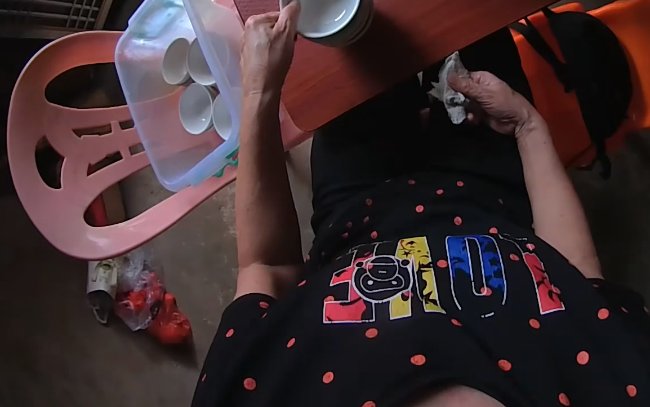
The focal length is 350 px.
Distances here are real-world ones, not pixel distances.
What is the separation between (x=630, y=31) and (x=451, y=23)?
431 millimetres

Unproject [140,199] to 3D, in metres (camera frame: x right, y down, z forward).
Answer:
(-0.821, 0.016, 1.383)

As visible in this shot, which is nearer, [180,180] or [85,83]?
[180,180]

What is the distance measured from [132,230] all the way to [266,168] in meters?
0.353

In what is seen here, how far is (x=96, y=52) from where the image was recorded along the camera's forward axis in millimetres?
604

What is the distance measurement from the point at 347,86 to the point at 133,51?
0.453 m

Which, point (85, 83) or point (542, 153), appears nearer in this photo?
point (542, 153)

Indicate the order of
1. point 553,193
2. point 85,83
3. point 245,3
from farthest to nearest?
point 85,83 > point 245,3 > point 553,193

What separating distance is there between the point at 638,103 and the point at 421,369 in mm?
699

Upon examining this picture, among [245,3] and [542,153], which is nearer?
[542,153]

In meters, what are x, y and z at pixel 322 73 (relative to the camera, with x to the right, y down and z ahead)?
(-0.007, -0.186, 0.476)

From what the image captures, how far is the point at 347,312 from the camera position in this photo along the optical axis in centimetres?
26.9

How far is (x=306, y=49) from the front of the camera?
462 millimetres

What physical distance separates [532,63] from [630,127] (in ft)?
0.890

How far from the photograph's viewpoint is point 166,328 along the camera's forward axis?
1434 millimetres

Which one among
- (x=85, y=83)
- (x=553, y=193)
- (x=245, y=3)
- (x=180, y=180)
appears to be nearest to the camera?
(x=553, y=193)

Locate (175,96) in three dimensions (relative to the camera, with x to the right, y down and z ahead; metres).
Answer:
(-0.311, -0.201, 0.636)

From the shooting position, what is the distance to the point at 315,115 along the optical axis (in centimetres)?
50.7

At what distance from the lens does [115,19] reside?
113.2 centimetres

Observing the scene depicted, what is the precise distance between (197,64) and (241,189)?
0.350 meters

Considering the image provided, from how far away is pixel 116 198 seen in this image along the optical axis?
1.351 m

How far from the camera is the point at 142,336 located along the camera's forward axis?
142.3 centimetres

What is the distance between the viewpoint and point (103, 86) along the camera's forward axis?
1270 mm
